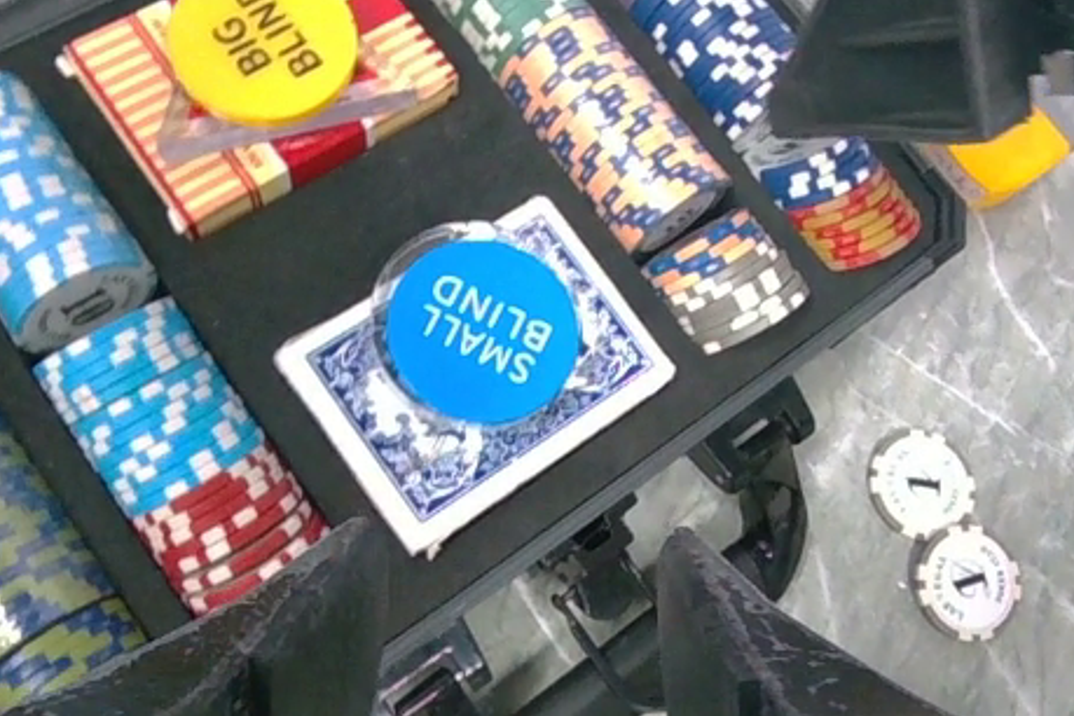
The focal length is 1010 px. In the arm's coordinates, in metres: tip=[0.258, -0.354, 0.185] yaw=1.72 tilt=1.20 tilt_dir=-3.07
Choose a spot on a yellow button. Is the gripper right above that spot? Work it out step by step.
Yellow button: at (263, 29)
Going straight down, the gripper lands at: (450, 627)
Error right in the picture ≈ -0.060 m
Error up in the picture ≈ 0.154 m
Picture right, in the arm's axes = (cos(yaw), sin(yaw)) = (cos(1.72), sin(1.72)) = (-0.149, 0.989)
Picture up, in the arm's axes = (-sin(yaw), cos(yaw)) = (-0.989, -0.149)
Move = error right * picture right + error up * picture up = -0.060 * (-0.149, 0.989) + 0.154 * (-0.989, -0.149) = (-0.143, -0.082) m
Goal = tip + move = (0.258, -0.354) + (-0.143, -0.082) = (0.115, -0.436) m
Length of the move = sqrt((-0.143)^2 + (-0.082)^2) = 0.165 m
Lined up (within 0.02 m)? 0.165 >= 0.02, so no
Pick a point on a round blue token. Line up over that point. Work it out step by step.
Round blue token: at (478, 310)
Going straight down, the gripper lands at: (450, 627)
Error right in the picture ≈ 0.002 m
Error up in the picture ≈ 0.079 m
Picture right, in the arm's axes = (cos(yaw), sin(yaw)) = (cos(1.72), sin(1.72)) = (-0.149, 0.989)
Picture up, in the arm's axes = (-sin(yaw), cos(yaw)) = (-0.989, -0.149)
Move = error right * picture right + error up * picture up = 0.002 * (-0.149, 0.989) + 0.079 * (-0.989, -0.149) = (-0.078, -0.010) m
Goal = tip + move = (0.258, -0.354) + (-0.078, -0.010) = (0.180, -0.364) m
Length of the move = sqrt((-0.078)^2 + (-0.010)^2) = 0.079 m
Lined up to begin with (within 0.02 m)? 0.079 >= 0.02, so no
